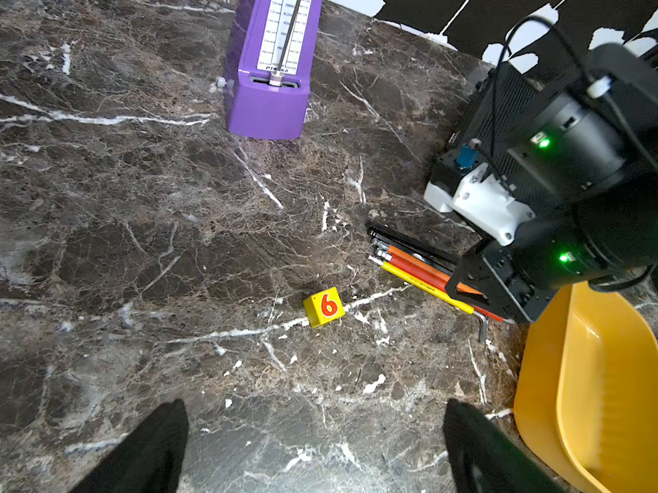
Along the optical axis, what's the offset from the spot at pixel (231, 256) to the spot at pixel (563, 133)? -13.2 centimeters
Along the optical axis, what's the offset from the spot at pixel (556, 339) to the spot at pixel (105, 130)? -6.7 centimeters
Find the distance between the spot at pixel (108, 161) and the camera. 28.9 centimeters
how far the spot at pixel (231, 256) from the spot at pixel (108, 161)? 14.6 centimeters
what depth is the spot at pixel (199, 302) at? 27.9 centimeters
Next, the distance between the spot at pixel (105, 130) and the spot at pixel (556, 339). 54.0 centimeters
